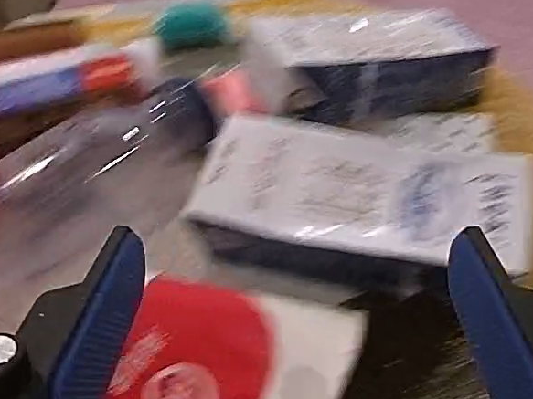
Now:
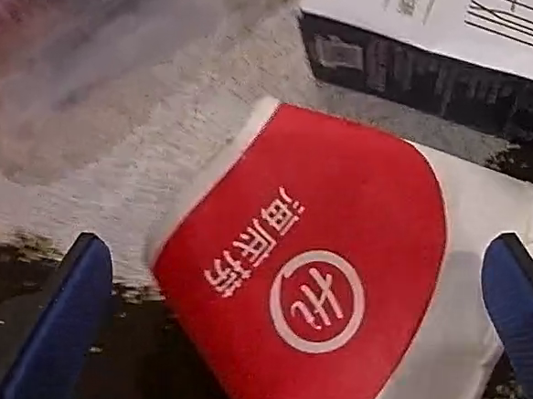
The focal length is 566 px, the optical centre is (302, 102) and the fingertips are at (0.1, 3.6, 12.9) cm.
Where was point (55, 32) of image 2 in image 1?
[21, 227]
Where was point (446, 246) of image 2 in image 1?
[276, 363]
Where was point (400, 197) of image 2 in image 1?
[240, 329]
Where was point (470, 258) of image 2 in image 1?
[291, 368]
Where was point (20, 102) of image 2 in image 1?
out of view
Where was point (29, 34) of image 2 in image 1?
[3, 229]
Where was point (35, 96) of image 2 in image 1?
[9, 272]
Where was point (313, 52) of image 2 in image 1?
[208, 237]
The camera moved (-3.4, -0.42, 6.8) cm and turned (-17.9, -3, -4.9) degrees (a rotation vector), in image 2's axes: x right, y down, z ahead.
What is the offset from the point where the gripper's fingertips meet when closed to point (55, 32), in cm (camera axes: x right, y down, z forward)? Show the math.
Same point in image 1: (21, 227)
Lens distortion: too large to triangulate
Estimated depth ≈ 14.5 cm
Right of the camera ≈ -6.8 cm
Down from the camera ≈ -1.9 cm
Offset = (right, down, depth) - fingertips = (-6.8, -1.9, 14.5) - (0.1, 3.6, 12.9) = (-6.9, -5.5, 1.6) cm
Is that point where the fingertips would close? no
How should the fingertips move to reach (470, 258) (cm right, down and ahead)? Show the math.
Same point in image 1: (291, 368)
Lens distortion: too large to triangulate
Estimated depth ≈ 11.1 cm
Right of the camera ≈ 3.5 cm
Down from the camera ≈ 3.3 cm
Offset = (right, down, depth) - fingertips = (3.5, 3.3, 11.1) - (0.1, 3.6, 12.9) = (3.4, -0.3, -1.8) cm
Is that point where the fingertips would close? maybe
